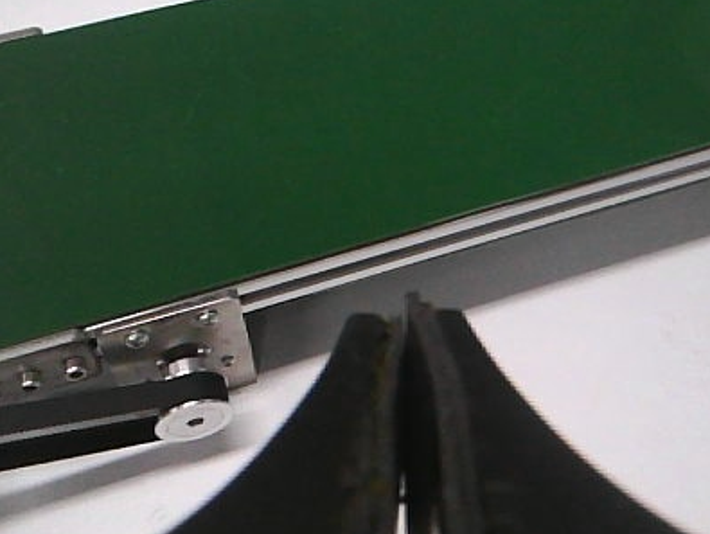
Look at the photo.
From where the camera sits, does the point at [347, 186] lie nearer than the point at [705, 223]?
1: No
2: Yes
2
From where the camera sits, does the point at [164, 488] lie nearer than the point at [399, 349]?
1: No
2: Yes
1
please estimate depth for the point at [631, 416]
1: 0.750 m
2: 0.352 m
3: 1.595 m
2
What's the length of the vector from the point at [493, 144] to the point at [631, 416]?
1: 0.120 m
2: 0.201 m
1
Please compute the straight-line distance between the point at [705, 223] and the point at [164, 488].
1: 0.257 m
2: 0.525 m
1
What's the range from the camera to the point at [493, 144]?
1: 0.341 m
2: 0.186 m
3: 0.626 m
1
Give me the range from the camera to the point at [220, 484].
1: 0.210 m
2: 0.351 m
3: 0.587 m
2
